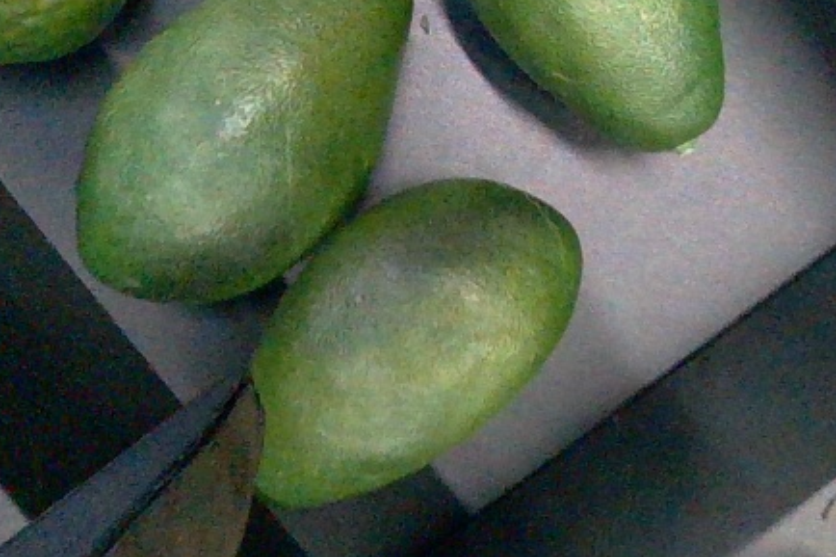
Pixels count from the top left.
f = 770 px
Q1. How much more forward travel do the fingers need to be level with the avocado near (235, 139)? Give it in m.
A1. around 0.060 m

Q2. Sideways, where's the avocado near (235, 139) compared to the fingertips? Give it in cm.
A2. left by 5.9 cm

